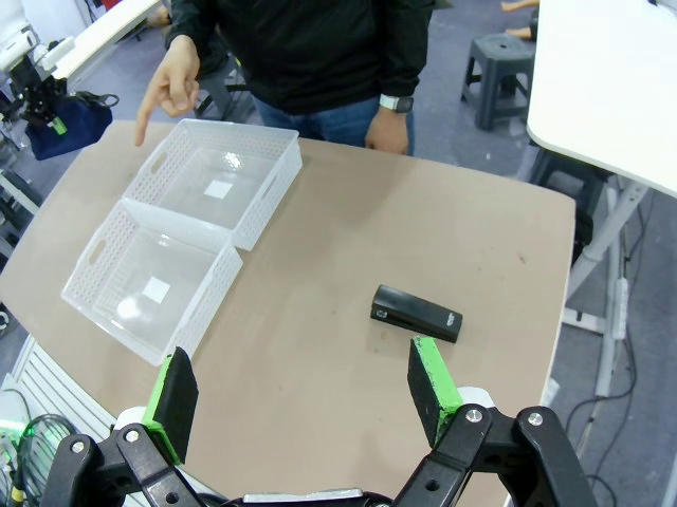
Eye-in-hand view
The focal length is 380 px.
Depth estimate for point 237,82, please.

Roughly 2.093 m

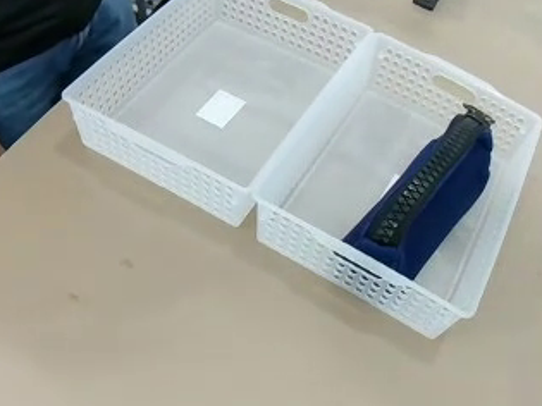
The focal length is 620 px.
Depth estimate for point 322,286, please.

Roughly 0.571 m

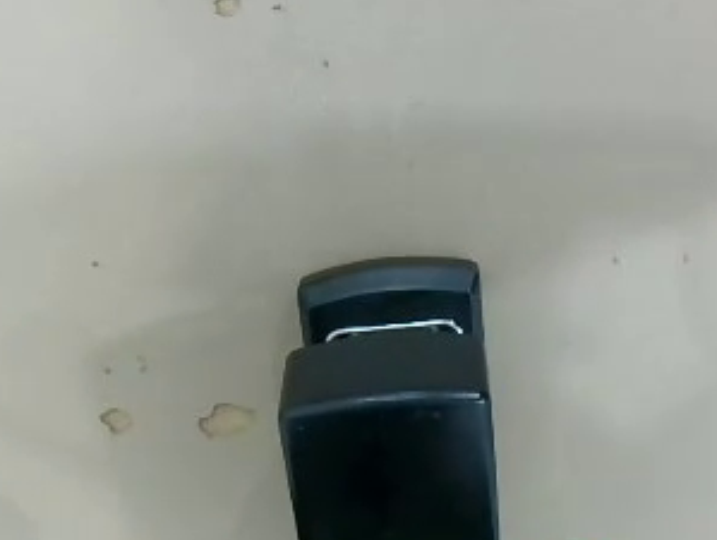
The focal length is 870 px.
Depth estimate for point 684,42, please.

Roughly 0.150 m

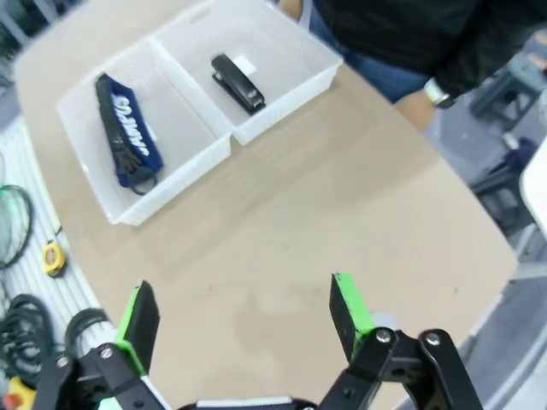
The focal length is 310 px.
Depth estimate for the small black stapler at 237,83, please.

Roughly 0.470 m

